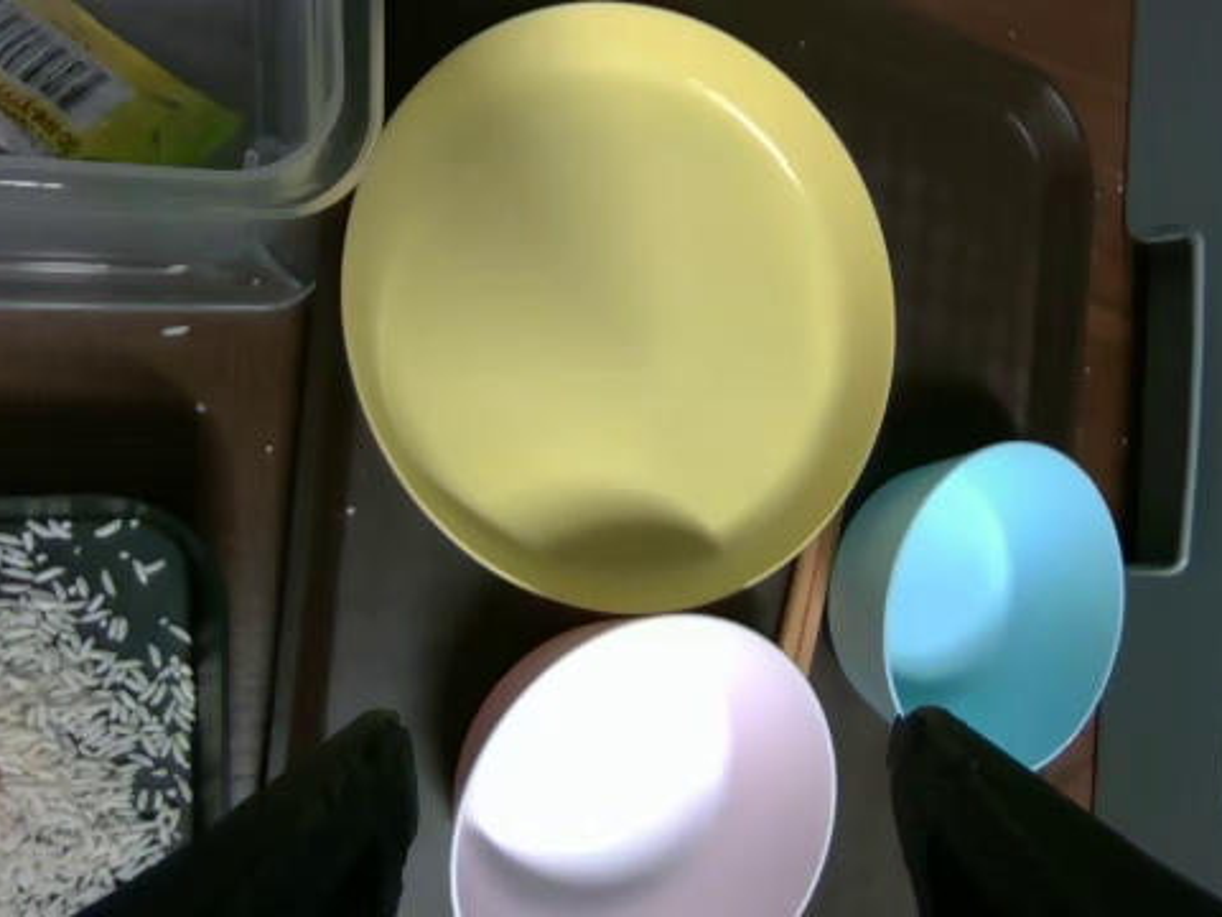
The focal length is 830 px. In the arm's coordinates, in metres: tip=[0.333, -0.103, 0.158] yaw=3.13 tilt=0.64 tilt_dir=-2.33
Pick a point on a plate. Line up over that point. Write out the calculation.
Plate: pixel (619, 304)
Spot straight below the gripper: (390, 572)
Offset right in the picture ≈ 0.071 m
Offset up in the picture ≈ 0.085 m
Picture right, in the arm's axes = (cos(yaw), sin(yaw)) = (cos(3.13), sin(3.13)) = (-1.000, 0.012)
Picture up, in the arm's axes = (-sin(yaw), cos(yaw)) = (-0.012, -1.000)
Move = offset right × picture right + offset up × picture up = 0.071 × (-1.000, 0.012) + 0.085 × (-0.012, -1.000) = (-0.072, -0.084) m
Target = tip + move = (0.333, -0.103) + (-0.072, -0.084) = (0.261, -0.187) m
Distance to move = √((-0.072)² + (-0.084)²) = 0.111 m
Lined up before moving (within 0.02 m)? 0.111 ≥ 0.02, so no
